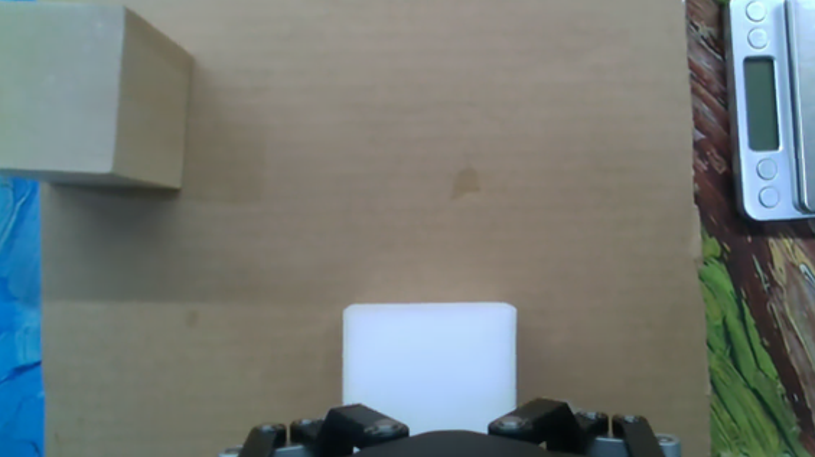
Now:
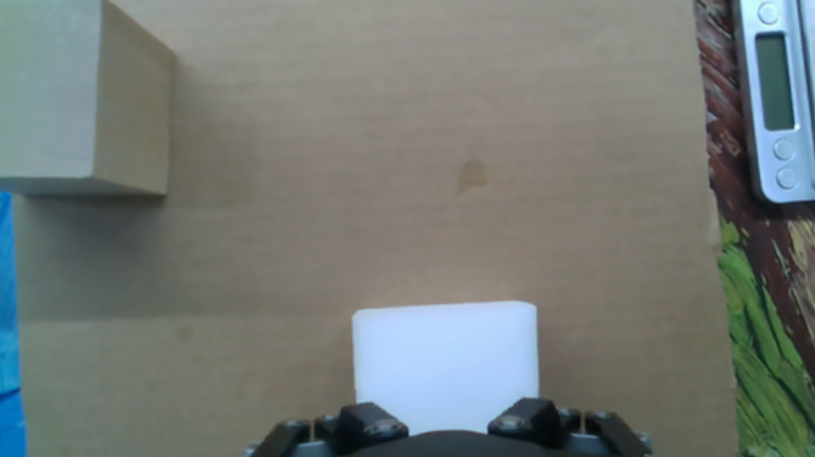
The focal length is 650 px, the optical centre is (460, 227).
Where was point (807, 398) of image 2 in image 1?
[779, 408]
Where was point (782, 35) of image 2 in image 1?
[771, 59]
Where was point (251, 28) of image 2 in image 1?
[265, 36]
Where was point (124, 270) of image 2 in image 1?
[139, 257]
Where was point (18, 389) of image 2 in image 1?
[39, 363]
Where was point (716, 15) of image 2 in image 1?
[708, 37]
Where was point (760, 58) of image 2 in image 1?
[748, 80]
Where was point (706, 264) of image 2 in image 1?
[686, 276]
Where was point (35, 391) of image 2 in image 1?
[54, 366]
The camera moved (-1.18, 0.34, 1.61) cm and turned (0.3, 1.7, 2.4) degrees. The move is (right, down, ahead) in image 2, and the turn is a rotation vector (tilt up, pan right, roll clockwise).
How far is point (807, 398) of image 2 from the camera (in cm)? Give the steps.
In image 1: (779, 408)
Lens distortion: small
Without the rotation = (779, 408) rotated by (-0.3, -1.7, -2.4) degrees = (763, 396)
Parallax in x = 763 − 807 = -44 px
Pixels from centre = 763 − 460 = 303 px
Depth = (focal length × move right − pixels from centre × move ahead) / parallax = (650 × (-1.18) − 303 × 1.61) / (-44) = (-767 − 487.83) / (-44) = -1254.83 / (-44) = 28.5 cm
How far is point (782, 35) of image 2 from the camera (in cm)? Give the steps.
In image 1: (771, 59)
Lens distortion: small
Without the rotation = (771, 59) rotated by (-0.3, -1.7, -2.4) degrees = (740, 53)
Parallax in x = 740 − 782 = -42 px
Pixels from centre = 740 − 460 = 280 px
Depth = (focal length × move right − pixels from centre × move ahead) / parallax = (650 × (-1.18) − 280 × 1.61) / (-42) = (-767 − 450.8) / (-42) = -1217.8 / (-42) = 29.0 cm
